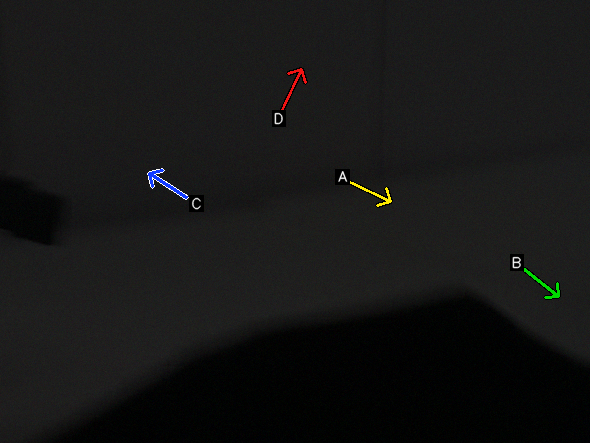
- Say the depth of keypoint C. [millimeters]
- 861 mm
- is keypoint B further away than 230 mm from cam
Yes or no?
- Yes
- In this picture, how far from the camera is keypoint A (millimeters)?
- 882 mm
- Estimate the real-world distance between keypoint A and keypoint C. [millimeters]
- 227 mm
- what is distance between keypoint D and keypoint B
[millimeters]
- 428 mm
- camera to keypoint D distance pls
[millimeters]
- 919 mm
